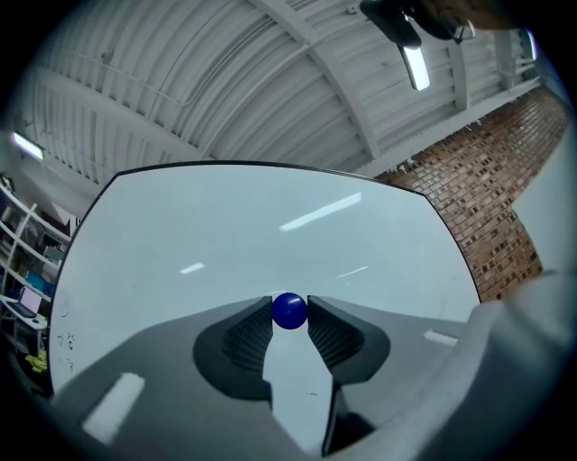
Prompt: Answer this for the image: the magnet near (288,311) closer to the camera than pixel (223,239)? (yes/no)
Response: yes

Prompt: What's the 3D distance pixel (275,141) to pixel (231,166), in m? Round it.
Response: ~1.29 m

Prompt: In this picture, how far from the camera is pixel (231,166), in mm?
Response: Approximately 294 mm.

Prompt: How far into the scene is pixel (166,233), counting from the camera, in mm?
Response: About 173 mm.

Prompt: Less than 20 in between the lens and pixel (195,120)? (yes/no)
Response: no

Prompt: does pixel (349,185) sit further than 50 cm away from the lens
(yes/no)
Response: no

